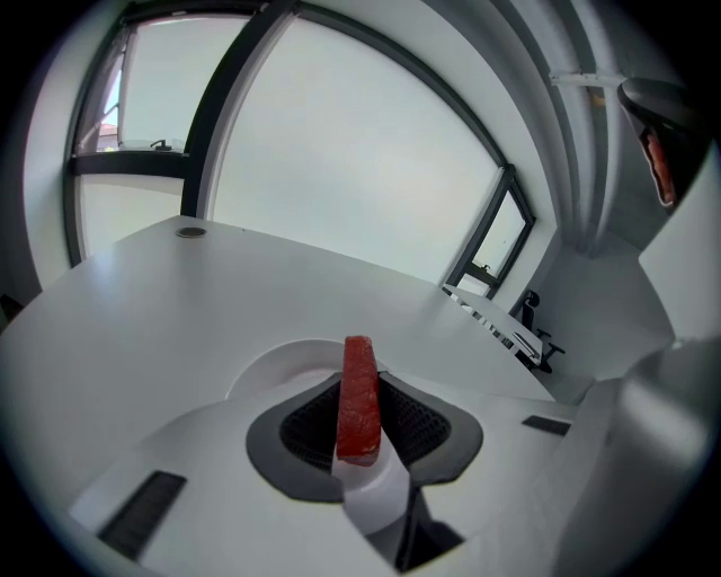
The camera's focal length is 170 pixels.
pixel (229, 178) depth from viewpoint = 20.4 inches
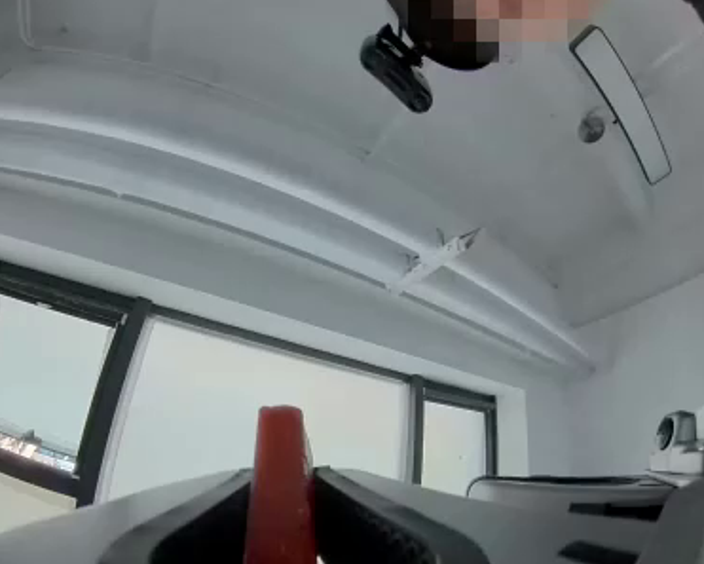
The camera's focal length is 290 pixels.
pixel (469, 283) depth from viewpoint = 56.6 inches
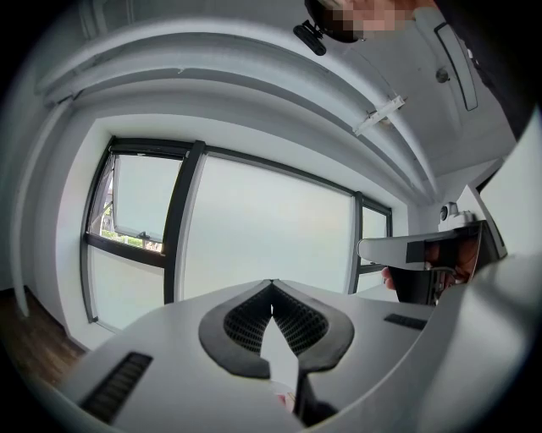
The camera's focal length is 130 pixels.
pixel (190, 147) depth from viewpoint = 31.3 inches
